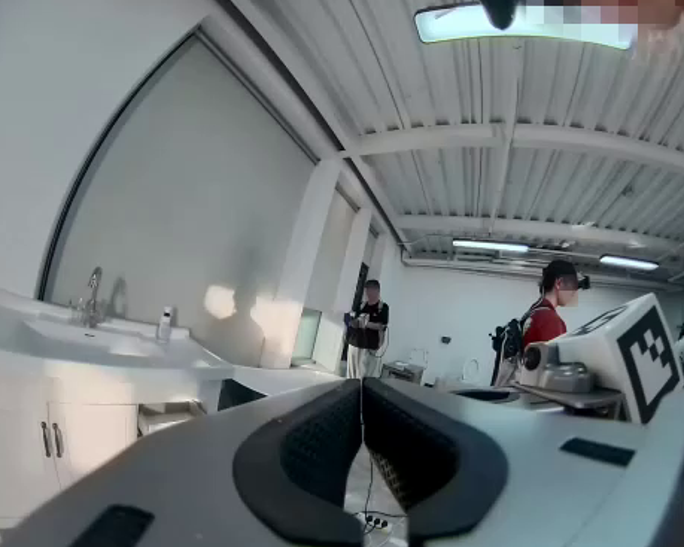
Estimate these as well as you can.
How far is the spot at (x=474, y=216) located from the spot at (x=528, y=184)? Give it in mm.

988 mm.

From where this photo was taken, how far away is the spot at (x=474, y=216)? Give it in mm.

2852 mm.

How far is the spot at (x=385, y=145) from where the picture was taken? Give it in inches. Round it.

72 in.

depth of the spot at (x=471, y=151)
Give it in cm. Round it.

180 cm.

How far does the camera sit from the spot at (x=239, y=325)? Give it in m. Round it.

1.54 m.

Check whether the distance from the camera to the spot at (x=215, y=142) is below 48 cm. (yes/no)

No.

